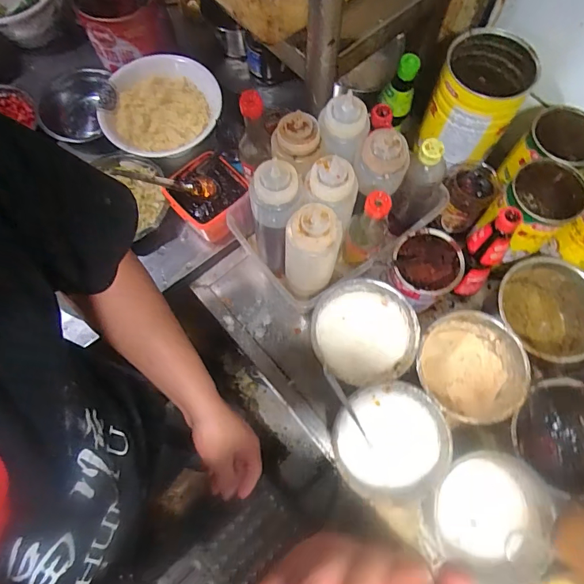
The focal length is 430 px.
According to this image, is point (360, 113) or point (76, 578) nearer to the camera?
point (76, 578)

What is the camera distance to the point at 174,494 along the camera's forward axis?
1.328 m

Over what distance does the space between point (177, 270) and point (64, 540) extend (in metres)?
0.485

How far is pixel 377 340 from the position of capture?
66.9 cm

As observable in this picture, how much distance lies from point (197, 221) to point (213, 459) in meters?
0.371

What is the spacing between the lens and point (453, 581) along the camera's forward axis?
0.232m

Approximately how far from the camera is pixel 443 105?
643 mm

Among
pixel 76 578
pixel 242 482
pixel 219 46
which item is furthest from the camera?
pixel 219 46

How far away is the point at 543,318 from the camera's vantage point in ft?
2.362

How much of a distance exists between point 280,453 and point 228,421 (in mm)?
958

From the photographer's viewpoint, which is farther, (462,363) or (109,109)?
(109,109)

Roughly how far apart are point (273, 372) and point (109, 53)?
0.650 metres

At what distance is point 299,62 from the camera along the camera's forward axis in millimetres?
598

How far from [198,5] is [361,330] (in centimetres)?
74.6

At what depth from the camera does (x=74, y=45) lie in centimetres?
90.4

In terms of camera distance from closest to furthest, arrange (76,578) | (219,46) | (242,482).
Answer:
(76,578) < (242,482) < (219,46)

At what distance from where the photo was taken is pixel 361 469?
615 mm

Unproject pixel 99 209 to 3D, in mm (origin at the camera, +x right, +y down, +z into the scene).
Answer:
(-189, -81, 423)

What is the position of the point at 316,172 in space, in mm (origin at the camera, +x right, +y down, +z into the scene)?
(30, -148, 534)

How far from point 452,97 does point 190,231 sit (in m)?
0.474

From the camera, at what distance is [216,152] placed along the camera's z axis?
0.726 m

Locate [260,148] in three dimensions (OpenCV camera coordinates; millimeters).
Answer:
(-51, -229, 689)

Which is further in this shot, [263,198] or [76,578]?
[263,198]
